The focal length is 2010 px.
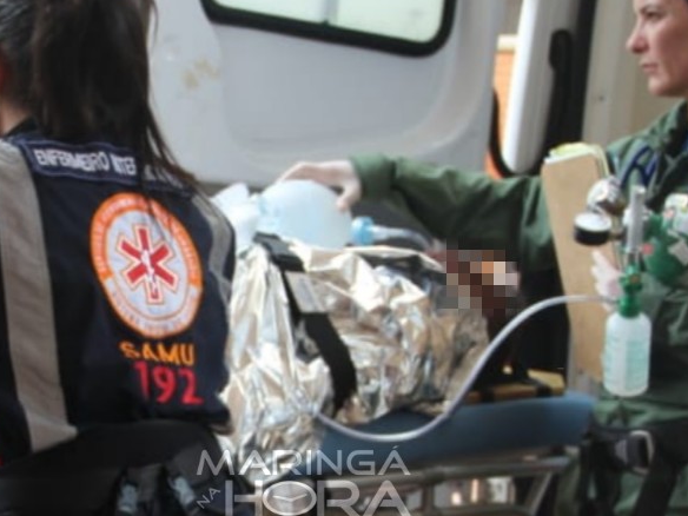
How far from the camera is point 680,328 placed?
283cm

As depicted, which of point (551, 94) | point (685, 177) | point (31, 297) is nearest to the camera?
point (31, 297)

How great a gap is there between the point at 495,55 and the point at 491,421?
949 millimetres

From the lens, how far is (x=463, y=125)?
13.1 feet

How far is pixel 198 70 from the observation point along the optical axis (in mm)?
3762

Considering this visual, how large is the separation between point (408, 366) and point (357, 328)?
0.11 metres

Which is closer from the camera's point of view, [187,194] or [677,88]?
[187,194]

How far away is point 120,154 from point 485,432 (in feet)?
3.92

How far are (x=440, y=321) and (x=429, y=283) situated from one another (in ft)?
0.29

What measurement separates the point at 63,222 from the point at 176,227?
19 centimetres

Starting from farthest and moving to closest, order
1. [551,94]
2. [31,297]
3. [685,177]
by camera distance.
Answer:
[551,94] → [685,177] → [31,297]

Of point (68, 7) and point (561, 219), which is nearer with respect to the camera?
point (68, 7)

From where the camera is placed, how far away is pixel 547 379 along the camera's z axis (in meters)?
3.60

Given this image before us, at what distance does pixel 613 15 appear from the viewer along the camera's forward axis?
4069 mm

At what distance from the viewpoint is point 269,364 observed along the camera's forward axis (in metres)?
3.04

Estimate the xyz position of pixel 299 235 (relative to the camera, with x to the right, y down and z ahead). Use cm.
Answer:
(-8, -4, 341)

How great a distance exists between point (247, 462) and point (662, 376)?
2.08ft

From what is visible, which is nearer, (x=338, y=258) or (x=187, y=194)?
(x=187, y=194)

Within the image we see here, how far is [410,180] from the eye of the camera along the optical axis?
131 inches

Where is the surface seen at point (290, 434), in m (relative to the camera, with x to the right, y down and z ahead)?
(-0.08, 0.27, 3.03)

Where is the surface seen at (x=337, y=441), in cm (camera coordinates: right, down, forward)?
(-1, 29, 314)

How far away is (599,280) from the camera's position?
3027 mm

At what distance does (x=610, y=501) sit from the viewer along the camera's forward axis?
9.96ft
